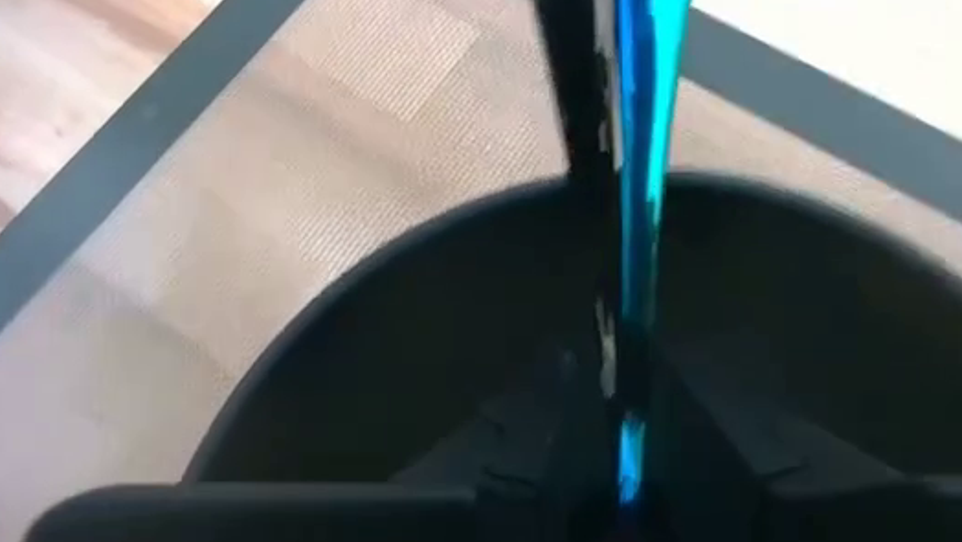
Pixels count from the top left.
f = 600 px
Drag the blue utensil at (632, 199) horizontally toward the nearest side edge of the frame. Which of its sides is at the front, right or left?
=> right
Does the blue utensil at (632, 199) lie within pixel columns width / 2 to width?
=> yes
